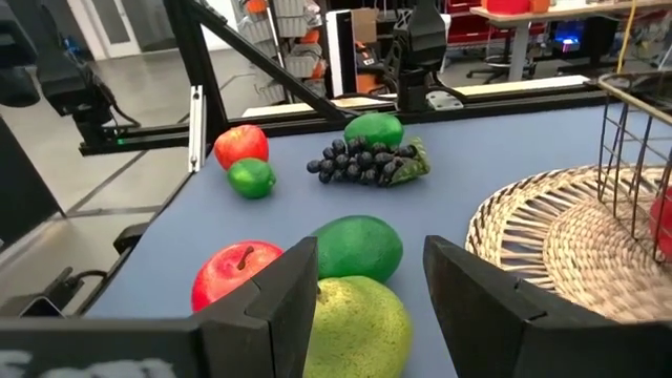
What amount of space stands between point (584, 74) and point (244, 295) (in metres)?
3.73

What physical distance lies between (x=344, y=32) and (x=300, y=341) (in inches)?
86.49

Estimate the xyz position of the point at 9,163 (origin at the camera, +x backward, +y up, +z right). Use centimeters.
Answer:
(-182.7, 14.4, -177.5)

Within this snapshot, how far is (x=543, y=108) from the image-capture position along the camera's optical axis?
565 mm

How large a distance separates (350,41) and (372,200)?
6.254ft

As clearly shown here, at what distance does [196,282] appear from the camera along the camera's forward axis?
23.5 cm

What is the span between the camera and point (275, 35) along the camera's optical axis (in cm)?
225.7

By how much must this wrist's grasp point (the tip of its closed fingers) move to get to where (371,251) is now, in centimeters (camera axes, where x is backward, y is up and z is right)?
(-15.4, -2.9, 1.6)

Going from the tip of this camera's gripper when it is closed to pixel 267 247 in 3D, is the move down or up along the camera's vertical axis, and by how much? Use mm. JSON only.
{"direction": "down", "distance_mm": 24}

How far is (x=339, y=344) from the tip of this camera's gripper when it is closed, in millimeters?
94

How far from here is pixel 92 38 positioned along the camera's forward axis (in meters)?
4.75

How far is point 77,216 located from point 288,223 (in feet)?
7.52

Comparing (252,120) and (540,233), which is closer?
(540,233)

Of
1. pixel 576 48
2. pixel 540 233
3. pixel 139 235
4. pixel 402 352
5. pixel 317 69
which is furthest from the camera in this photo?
pixel 576 48

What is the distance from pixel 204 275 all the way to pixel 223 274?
1.5cm

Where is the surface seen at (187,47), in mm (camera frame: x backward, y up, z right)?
(-534, 225, -237)

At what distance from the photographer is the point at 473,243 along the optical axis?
1.035 feet

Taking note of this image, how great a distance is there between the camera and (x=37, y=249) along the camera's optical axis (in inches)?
71.78

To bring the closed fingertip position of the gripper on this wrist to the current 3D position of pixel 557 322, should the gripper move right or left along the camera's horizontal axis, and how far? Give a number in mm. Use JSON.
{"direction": "right", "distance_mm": 25}

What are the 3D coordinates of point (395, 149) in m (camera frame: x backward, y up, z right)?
(-0.445, 0.053, 0.076)

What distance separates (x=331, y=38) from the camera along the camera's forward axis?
2055 millimetres

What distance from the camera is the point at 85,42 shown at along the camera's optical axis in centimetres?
475.1

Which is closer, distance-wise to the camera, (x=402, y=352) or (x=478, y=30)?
(x=402, y=352)

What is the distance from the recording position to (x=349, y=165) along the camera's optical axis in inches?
16.93

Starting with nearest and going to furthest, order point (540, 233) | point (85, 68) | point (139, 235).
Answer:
point (540, 233), point (139, 235), point (85, 68)

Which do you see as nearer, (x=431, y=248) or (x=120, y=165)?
(x=431, y=248)

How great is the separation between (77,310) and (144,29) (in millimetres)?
5885
